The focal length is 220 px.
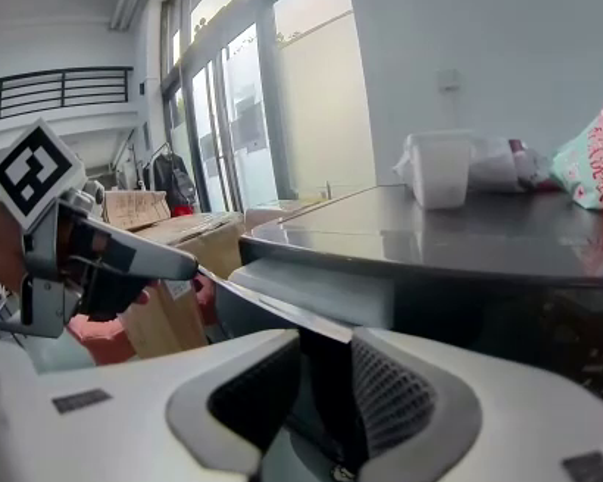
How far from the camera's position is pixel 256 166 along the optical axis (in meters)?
2.02

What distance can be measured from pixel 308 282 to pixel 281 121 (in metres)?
1.77

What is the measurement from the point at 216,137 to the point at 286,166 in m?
1.10

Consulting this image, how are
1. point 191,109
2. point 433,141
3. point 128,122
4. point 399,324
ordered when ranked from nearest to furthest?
point 399,324
point 433,141
point 191,109
point 128,122

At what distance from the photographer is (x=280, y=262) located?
23.6 centimetres

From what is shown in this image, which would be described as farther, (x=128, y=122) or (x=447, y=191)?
(x=128, y=122)

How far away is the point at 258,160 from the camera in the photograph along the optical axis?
6.497ft

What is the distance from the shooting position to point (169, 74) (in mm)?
2595

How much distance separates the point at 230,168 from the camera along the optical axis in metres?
2.28

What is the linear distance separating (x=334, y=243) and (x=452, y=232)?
4.13 inches

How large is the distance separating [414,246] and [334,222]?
0.399ft

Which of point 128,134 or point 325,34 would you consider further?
point 128,134

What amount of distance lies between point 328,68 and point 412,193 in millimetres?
1377

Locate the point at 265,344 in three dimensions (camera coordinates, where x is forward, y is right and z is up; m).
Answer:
(0.089, -0.015, -0.043)

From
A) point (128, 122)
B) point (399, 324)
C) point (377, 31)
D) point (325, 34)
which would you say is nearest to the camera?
point (399, 324)

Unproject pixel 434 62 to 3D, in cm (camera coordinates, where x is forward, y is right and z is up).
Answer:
(64.4, 53.7, 73.5)

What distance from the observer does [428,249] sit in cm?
14.7

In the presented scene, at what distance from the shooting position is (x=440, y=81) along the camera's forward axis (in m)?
0.66

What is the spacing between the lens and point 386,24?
68.3 cm

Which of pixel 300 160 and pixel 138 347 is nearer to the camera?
pixel 138 347

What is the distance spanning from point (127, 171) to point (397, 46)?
4962 mm

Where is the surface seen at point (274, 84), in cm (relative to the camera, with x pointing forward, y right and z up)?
(155.5, -24.8, 126.8)

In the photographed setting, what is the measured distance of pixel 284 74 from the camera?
4.867 feet
